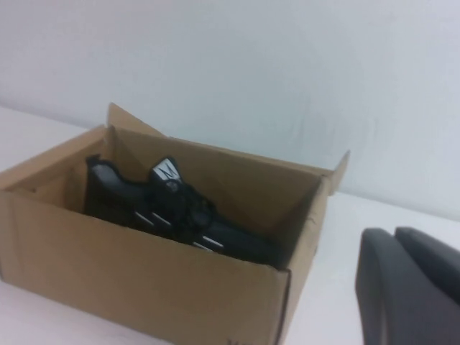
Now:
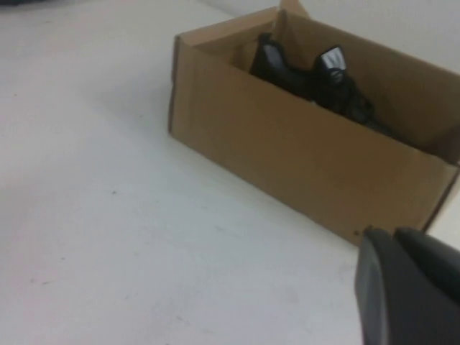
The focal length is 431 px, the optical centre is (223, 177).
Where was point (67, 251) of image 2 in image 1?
out of view
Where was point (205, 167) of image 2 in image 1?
[48, 313]
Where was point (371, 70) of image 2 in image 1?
[206, 171]
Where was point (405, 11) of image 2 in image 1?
[231, 106]
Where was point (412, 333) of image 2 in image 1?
on the gripper
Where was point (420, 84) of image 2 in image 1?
[250, 178]
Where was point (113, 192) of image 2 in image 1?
out of view
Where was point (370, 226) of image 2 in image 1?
[229, 341]
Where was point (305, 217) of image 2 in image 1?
out of view
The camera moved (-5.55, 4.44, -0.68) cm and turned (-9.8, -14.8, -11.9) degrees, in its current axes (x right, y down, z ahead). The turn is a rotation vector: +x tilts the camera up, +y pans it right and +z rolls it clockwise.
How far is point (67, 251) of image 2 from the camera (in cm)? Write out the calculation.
Same point in image 1: out of view, so can't triangulate
Depth ≈ 38.9 cm
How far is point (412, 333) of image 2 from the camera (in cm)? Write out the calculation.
Same point in image 1: it moves with the camera, so can't triangulate
Depth ≈ 6.3 cm
